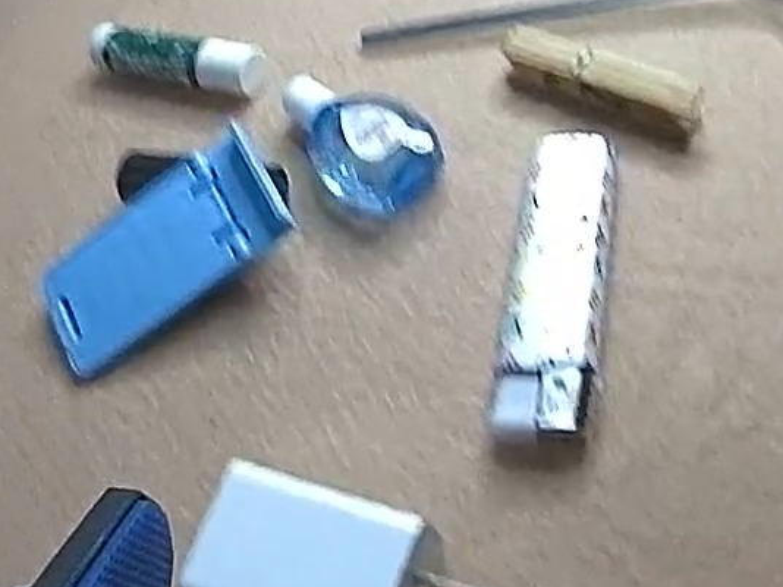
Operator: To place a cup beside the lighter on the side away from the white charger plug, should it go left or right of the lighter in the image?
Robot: Right.
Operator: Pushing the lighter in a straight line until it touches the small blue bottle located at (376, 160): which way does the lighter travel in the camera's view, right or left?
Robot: Left.
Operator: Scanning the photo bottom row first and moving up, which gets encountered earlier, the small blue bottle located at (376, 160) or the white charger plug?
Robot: The white charger plug.
